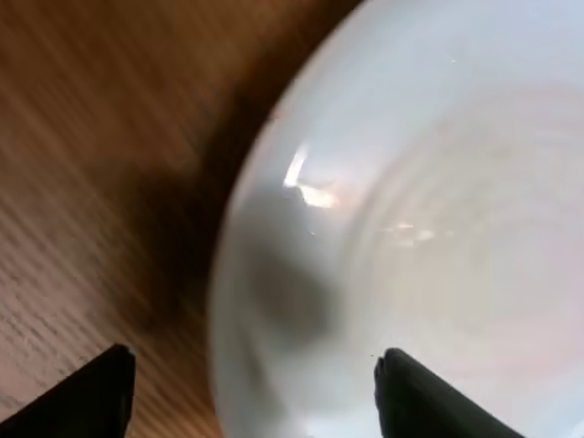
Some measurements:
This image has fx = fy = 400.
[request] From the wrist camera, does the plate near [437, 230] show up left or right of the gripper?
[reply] Right.
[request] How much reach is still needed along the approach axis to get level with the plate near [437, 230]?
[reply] 3 cm.
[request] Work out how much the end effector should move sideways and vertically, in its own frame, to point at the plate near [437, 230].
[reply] 5 cm right / 2 cm up.
